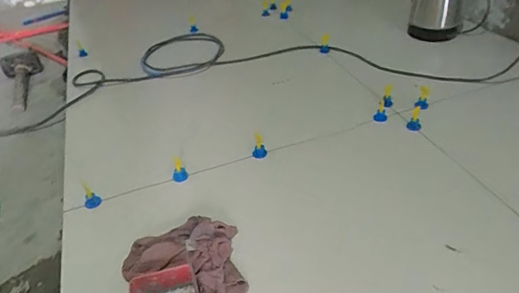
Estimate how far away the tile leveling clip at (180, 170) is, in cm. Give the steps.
Edges: (178, 158), (177, 182)
Physical size: about 5.2 cm
Size in pixels = sqrt((178 - 177)^2 + (182 - 158)^2) = 24 px
Focal length: about 410 px
Distance = focal length * physical size / size in pixels = 410 * 5.2 / 24 = 88.8 cm
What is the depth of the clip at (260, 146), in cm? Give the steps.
Edges: (259, 135), (256, 159)
Physical size: about 5.1 cm
Size in pixels = sqrt((259 - 256)^2 + (159 - 135)^2) = 24 px
Distance = focal length * physical size / size in pixels = 410 * 5.1 / 24 = 87.1 cm
